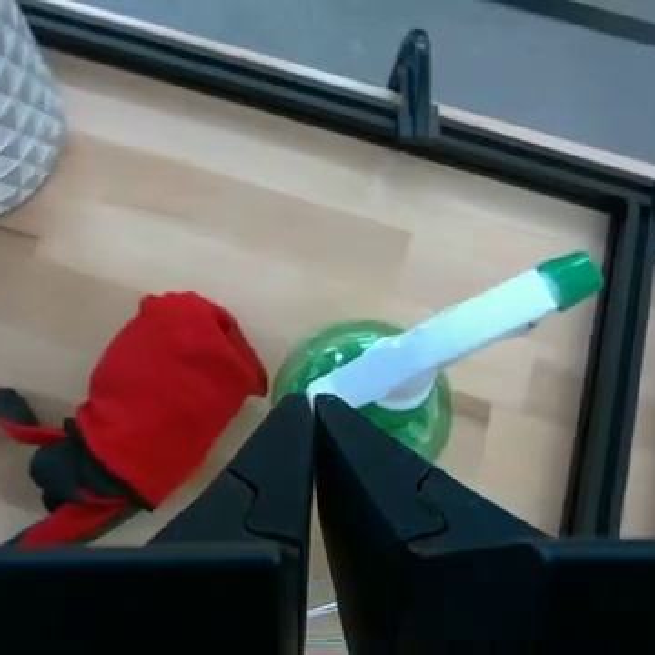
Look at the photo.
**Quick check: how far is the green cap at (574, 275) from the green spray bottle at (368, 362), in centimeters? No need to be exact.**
It's about 7 cm.

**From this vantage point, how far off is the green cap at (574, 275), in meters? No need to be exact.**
I'd estimate 0.17 m.

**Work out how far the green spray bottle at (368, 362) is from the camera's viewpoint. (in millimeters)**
Depth: 187 mm.

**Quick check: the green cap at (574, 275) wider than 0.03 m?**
No.

